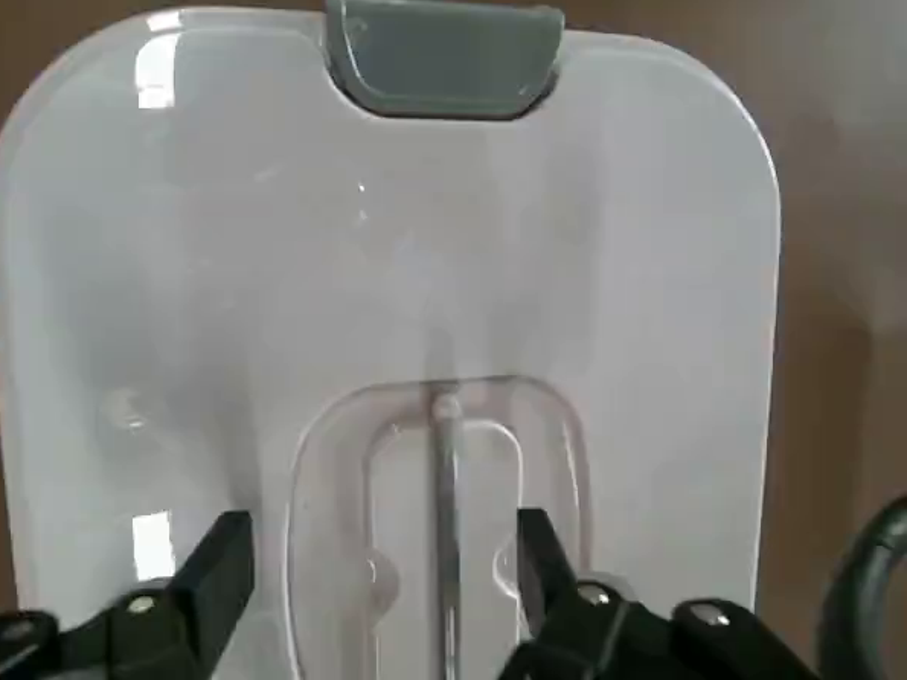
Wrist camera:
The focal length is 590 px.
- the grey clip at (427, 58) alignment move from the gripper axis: 1 cm to the right, then 12 cm up
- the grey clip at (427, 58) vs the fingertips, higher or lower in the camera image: higher
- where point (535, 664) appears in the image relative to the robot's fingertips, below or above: below
